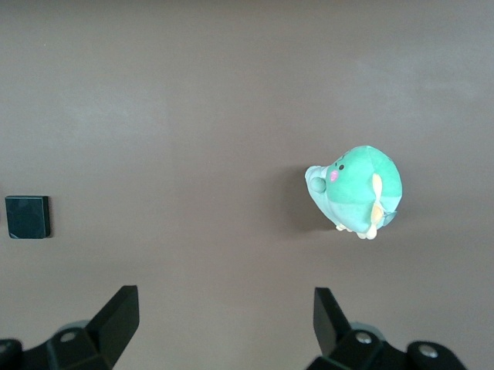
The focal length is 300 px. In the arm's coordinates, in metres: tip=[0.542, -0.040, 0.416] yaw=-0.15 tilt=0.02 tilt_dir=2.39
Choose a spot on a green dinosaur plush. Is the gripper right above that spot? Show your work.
Green dinosaur plush: at (356, 189)
Spot straight below the gripper: (245, 194)
Gap right in the picture ~ 0.154 m
Gap up in the picture ~ 0.028 m
Picture right, in the arm's axes = (cos(yaw), sin(yaw)) = (cos(-0.15), sin(-0.15)) = (0.989, -0.149)
Picture up, in the arm's axes = (-sin(yaw), cos(yaw)) = (0.149, 0.989)
Move = gap right * picture right + gap up * picture up = 0.154 * (0.989, -0.149) + 0.028 * (0.149, 0.989) = (0.156, 0.005) m
New position = tip + move = (0.542, -0.040) + (0.156, 0.005) = (0.698, -0.035) m
Distance to move = sqrt(0.156**2 + 0.005**2) = 0.156 m
Lined up (within 0.02 m)? 0.156 >= 0.02, so no
